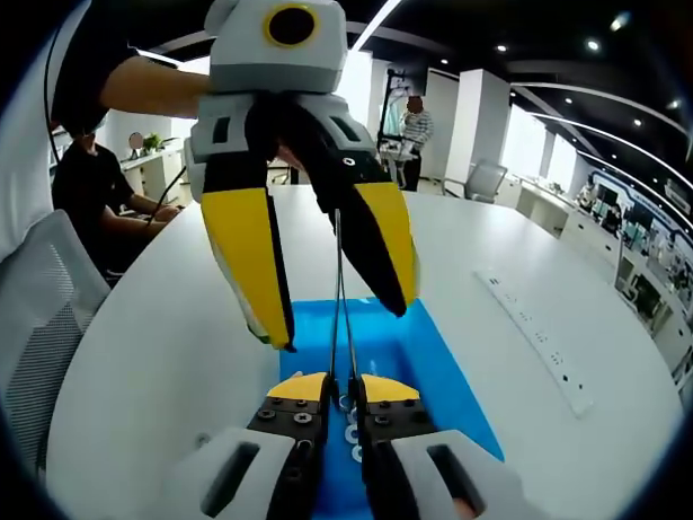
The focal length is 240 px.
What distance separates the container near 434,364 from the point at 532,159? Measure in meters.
5.733 m
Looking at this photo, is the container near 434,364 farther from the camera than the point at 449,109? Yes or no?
No
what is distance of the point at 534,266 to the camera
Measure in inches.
15.9 in
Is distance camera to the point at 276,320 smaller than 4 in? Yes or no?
Yes
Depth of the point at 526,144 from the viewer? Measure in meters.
3.502 m
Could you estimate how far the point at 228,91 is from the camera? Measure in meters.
0.092 m
